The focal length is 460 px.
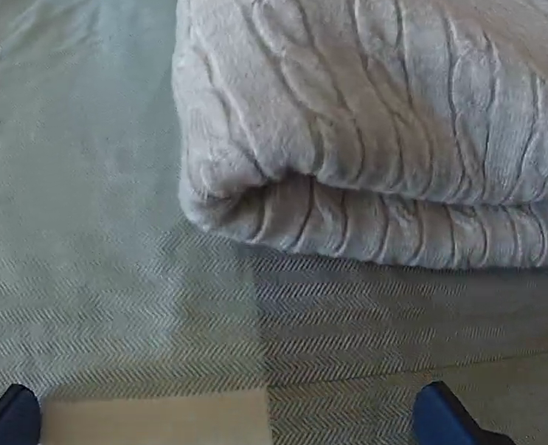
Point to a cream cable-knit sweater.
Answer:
[408,100]

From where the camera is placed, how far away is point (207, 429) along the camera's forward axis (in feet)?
0.343

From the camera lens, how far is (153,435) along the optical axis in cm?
10.1

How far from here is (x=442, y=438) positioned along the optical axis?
9.5 centimetres

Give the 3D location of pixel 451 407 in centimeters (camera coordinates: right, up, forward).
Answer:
(4.4, -4.3, 9.7)

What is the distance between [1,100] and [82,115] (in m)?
0.040

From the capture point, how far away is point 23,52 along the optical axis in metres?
0.177

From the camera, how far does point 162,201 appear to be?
14.0 cm

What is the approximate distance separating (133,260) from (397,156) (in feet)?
0.261

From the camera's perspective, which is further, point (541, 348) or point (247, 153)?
point (541, 348)

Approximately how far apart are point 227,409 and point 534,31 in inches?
7.99

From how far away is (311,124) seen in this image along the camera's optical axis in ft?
0.336

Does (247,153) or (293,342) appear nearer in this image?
(247,153)

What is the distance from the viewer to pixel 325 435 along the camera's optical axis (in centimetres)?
10.9

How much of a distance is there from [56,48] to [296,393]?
17.7 cm

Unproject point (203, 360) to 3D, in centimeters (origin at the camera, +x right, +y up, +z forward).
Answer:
(-1.8, -3.6, 11.5)

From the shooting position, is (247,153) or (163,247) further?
(163,247)

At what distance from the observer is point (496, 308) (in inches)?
5.72
